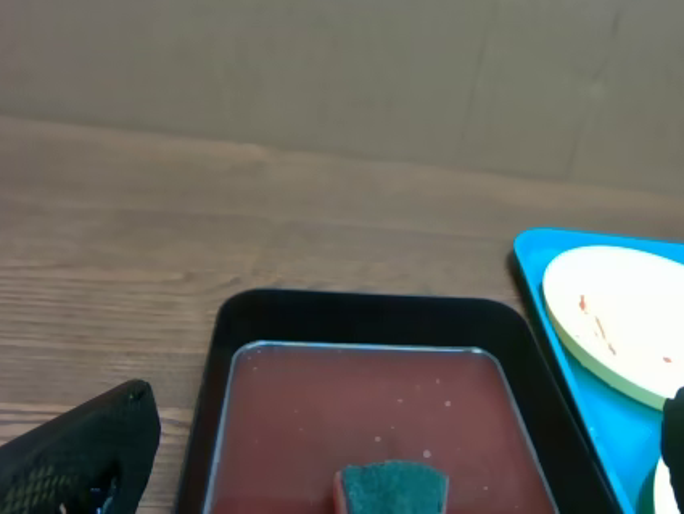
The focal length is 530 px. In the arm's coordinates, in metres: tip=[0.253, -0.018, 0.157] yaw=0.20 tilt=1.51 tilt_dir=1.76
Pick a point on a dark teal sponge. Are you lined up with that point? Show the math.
Dark teal sponge: pixel (395, 487)
Where the gripper would land, going straight down: below the image
Gap right in the image: about 0.019 m
Gap up in the image: about 0.078 m
Image right, in the arm's axes = (cos(yaw), sin(yaw)) = (cos(0.20), sin(0.20)) = (0.980, 0.199)
Image up, in the arm's axes = (-sin(yaw), cos(yaw)) = (-0.199, 0.980)
Move = gap right * image right + gap up * image up = 0.019 * (0.980, 0.199) + 0.078 * (-0.199, 0.980) = (0.003, 0.080) m
Goal = tip + move = (0.253, -0.018) + (0.003, 0.080) = (0.256, 0.062) m
Length of the move = sqrt(0.003^2 + 0.080^2) = 0.080 m
Lined up (within 0.02 m)? 0.080 >= 0.02, so no
